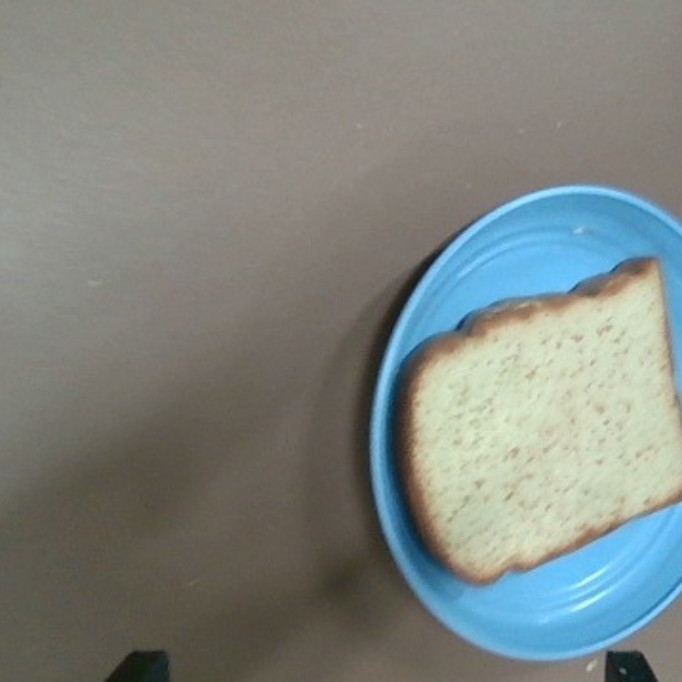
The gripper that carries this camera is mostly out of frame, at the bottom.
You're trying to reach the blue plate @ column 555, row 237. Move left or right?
Should be right.
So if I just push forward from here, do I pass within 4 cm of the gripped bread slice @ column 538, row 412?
Nope.
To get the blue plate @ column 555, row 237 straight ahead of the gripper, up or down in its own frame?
Shift up.
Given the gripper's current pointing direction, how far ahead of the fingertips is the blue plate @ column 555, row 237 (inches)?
6.3 in forward.
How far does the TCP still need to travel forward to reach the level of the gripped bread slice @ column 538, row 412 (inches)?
Estimated 5.7 in.
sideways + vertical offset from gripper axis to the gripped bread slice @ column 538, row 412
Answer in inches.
You'd move 2.0 in right and 1.6 in up.
